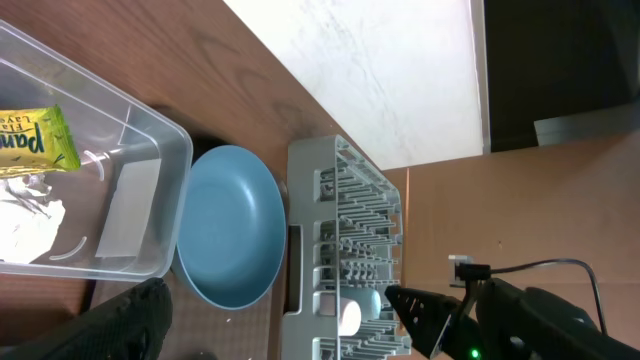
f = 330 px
* **fingertip distance (the green-yellow wrapper at <36, 143>) (cm):** 25
